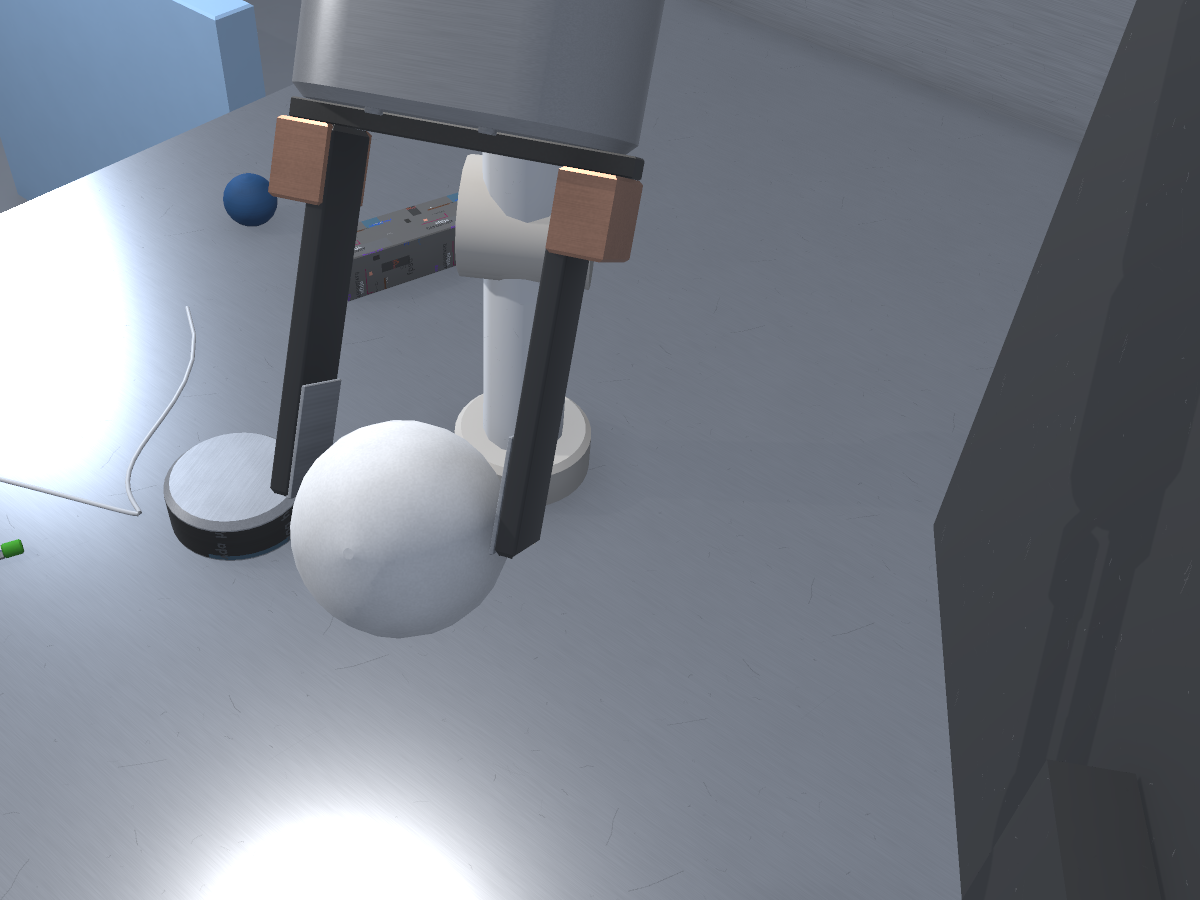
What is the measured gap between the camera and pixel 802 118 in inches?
46.74

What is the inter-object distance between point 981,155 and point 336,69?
37.97 inches

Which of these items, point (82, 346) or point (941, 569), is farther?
point (82, 346)

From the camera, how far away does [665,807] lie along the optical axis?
631mm

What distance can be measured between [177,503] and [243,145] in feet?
1.576

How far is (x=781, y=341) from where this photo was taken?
0.926m

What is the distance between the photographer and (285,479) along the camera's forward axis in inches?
14.37

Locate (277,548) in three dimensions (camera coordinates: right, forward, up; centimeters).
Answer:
(-19.8, 73.5, -6.1)

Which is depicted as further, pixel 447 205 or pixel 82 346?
pixel 447 205

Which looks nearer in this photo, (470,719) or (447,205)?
(470,719)

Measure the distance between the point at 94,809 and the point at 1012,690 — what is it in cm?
45.1

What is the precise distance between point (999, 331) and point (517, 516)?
710mm

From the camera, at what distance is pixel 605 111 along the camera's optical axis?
313mm

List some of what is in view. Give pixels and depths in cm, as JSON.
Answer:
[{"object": "ball", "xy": [397, 529], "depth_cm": 33.5}]

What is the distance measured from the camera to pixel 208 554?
724mm

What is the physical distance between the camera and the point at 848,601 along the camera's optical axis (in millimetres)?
742

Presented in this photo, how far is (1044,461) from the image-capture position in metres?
0.469

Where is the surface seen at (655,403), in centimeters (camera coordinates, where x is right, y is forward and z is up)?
(4.0, 86.3, 3.4)
